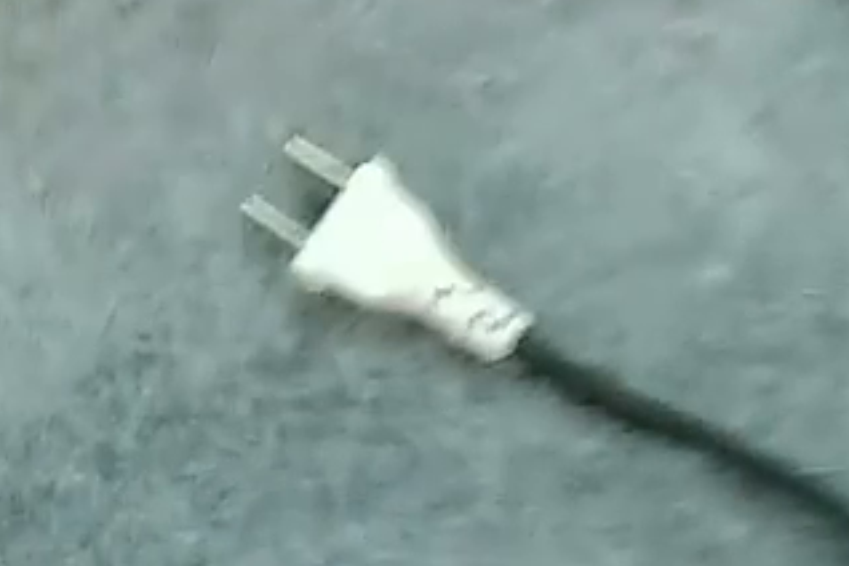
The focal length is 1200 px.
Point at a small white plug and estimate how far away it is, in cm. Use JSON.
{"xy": [375, 252], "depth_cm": 20.3}
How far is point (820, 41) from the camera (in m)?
0.21
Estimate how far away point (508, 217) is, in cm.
21.1
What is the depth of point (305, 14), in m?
0.22
